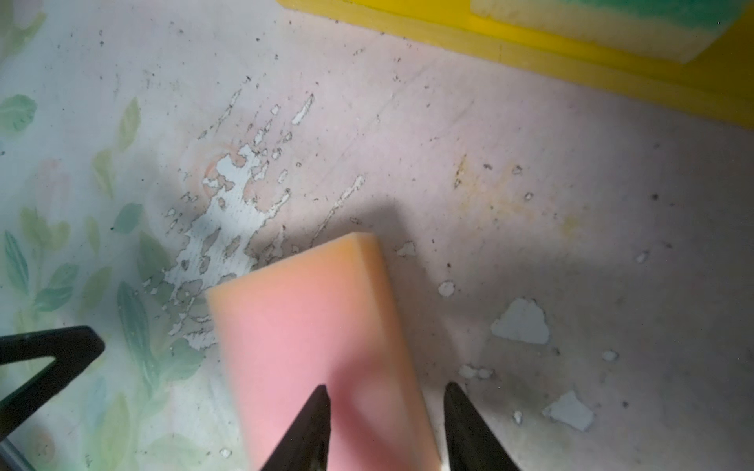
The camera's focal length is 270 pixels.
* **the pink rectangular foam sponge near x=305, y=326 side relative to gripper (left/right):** left
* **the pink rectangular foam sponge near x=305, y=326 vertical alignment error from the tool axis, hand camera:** up by 0.5 in
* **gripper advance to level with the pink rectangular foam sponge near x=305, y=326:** 0.8 in
